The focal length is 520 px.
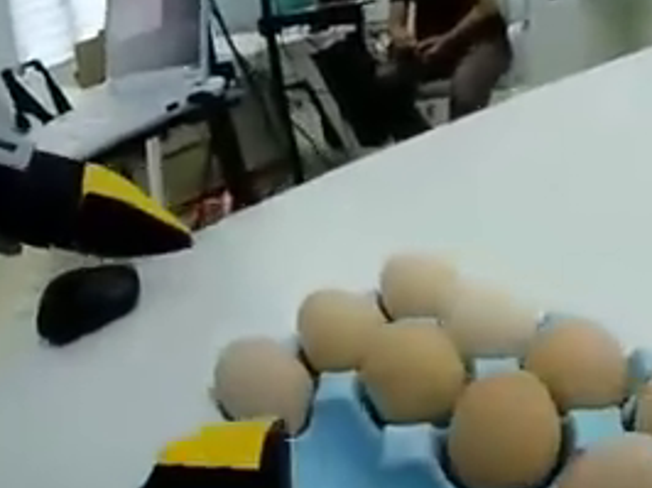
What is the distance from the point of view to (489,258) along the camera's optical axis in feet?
1.104

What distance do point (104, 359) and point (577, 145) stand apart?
46.8 centimetres

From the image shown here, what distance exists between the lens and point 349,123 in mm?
2107

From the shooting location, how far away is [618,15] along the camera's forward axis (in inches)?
105.04

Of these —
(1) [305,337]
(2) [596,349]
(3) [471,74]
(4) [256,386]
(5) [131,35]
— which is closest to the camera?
(2) [596,349]

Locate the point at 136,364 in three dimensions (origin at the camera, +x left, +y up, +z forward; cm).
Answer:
(13.4, -8.2, 33.3)

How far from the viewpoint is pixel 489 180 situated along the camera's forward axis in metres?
0.445

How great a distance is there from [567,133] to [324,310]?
0.392 metres

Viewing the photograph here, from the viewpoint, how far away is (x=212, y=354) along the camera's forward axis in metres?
0.324

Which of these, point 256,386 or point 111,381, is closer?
point 256,386

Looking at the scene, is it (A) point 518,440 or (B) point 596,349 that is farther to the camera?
(B) point 596,349

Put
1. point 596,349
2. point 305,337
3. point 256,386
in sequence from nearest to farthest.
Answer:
point 596,349, point 256,386, point 305,337

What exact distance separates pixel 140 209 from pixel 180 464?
0.353 ft

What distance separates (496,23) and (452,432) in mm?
1906

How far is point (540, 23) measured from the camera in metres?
2.747

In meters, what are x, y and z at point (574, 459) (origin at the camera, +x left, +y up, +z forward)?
(-0.074, -0.072, 0.143)

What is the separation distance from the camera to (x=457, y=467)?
16.3cm

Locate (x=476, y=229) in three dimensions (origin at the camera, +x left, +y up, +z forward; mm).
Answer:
(-113, 11, 376)

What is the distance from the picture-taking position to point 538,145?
490mm

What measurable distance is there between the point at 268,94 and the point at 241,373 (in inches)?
69.14

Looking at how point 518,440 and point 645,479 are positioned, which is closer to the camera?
point 645,479

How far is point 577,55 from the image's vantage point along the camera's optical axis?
2.631 meters

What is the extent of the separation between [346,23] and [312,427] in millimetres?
2019
